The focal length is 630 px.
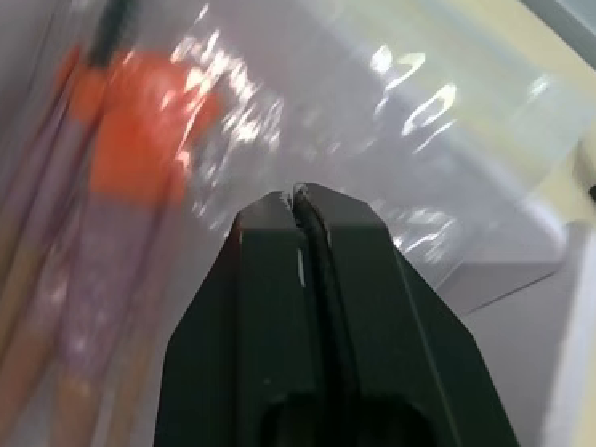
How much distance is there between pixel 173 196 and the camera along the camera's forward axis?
0.111m

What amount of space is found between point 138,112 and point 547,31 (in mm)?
434

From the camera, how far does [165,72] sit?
112 mm

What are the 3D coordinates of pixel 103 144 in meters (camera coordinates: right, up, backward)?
(-0.033, 0.013, -0.105)

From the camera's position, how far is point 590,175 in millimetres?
378

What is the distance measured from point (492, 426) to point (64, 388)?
8.6cm

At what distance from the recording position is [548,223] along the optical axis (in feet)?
0.420

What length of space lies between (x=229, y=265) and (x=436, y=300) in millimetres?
23

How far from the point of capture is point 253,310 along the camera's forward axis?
0.064m

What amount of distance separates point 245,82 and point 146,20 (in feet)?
0.075

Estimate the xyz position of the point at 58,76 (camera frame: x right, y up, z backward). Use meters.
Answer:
(-0.044, 0.027, -0.111)

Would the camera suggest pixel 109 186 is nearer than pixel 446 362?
No

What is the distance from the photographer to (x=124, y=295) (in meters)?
0.114

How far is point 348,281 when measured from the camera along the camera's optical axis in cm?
6.9

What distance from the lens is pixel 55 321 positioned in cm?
12.0

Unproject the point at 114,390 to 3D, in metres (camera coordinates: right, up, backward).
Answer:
(-0.036, -0.032, -0.123)

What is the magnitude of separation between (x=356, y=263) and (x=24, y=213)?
7.2 centimetres

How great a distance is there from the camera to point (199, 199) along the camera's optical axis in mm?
117

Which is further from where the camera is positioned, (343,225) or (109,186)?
(109,186)
